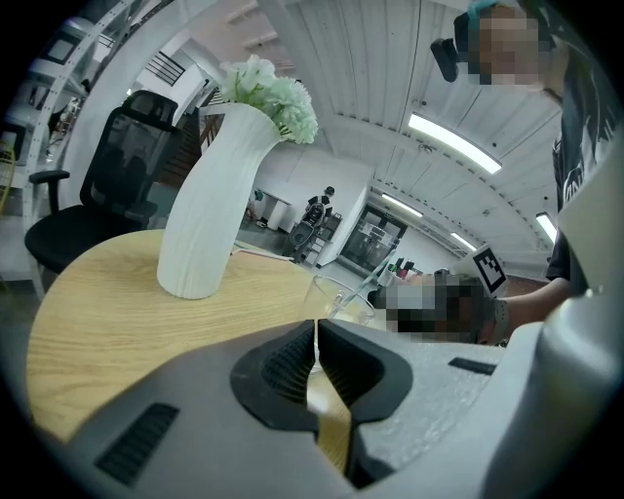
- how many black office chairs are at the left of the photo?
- just one
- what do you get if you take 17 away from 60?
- 43
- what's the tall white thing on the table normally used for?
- it's a vase, used for holding and displaying flowers.
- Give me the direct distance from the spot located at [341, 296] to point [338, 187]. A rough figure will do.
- 360 centimeters
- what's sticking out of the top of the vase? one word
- flowers
